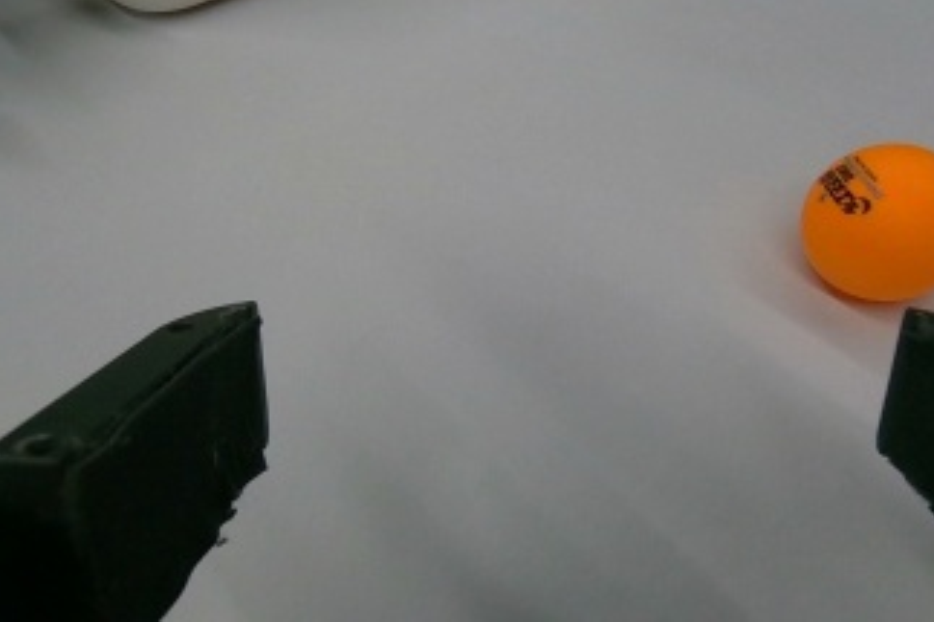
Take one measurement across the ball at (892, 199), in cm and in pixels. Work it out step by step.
True size ≈ 3.9 cm
Edges: (892, 143), (892, 302)
Size in pixels = 302 − 143 = 159 px
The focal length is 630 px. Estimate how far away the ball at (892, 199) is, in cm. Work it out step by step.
Distance from the camera = focal length × true size / size in pixels = 630 × 3.9 / 159 = 15.5 cm
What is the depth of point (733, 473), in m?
0.14
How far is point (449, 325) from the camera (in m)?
0.17
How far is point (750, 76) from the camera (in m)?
0.24
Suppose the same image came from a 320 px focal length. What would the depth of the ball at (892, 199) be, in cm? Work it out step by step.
Distance from the camera = focal length × true size / size in pixels = 320 × 3.9 / 159 = 7.8 cm
